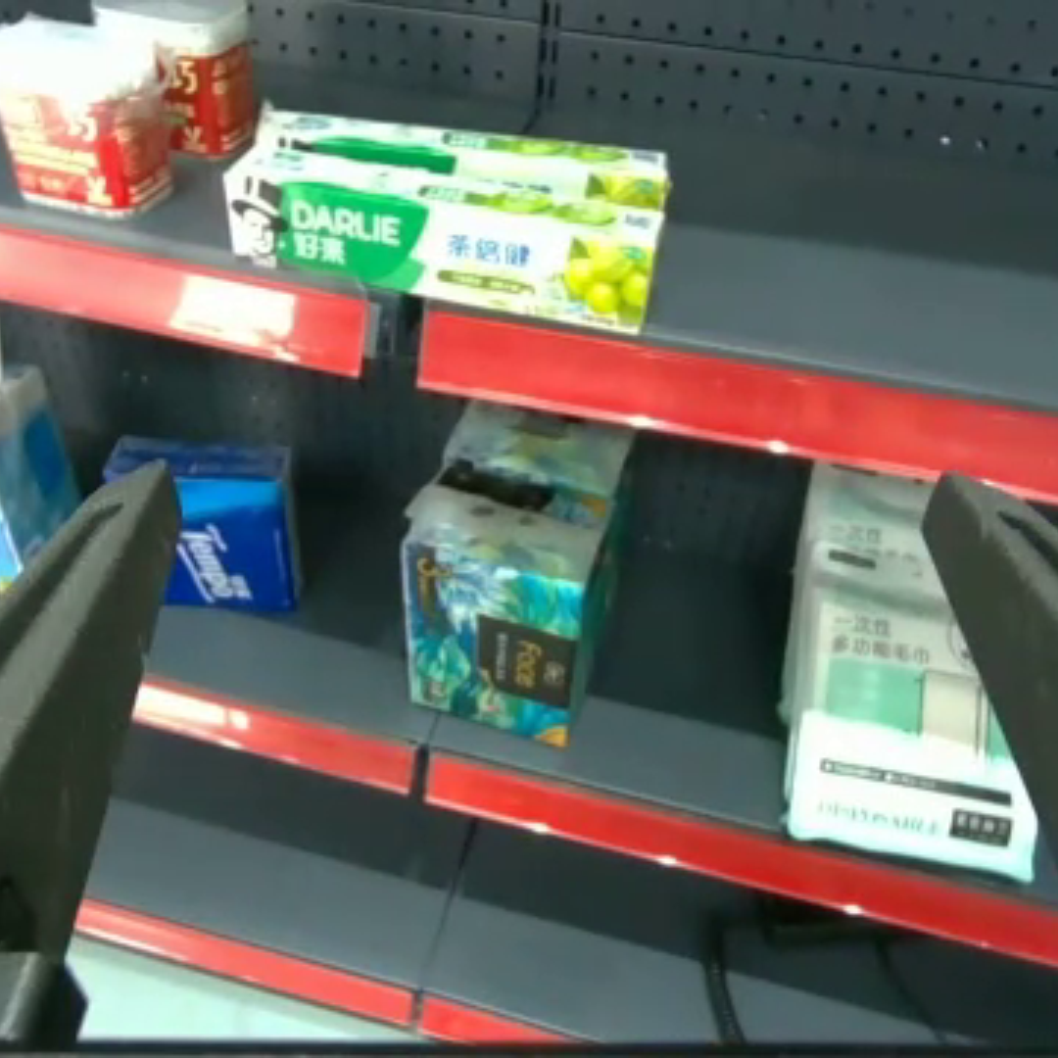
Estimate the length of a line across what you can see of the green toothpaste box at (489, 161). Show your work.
Physical span ≈ 22.0 cm
Endpoints: (259, 134), (667, 182)
Span in pixels = √((667 - 259)² + (182 - 134)²) = 411 px
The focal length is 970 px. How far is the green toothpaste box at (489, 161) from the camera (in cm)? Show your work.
Depth = focal length × physical span / span in pixels = 970 × 22.0 / 411 = 51.9 cm
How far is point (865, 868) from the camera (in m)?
0.704
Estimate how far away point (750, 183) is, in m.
0.623
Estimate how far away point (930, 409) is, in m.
0.458
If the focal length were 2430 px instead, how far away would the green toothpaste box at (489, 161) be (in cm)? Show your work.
Depth = focal length × physical span / span in pixels = 2430 × 22.0 / 411 = 130.1 cm
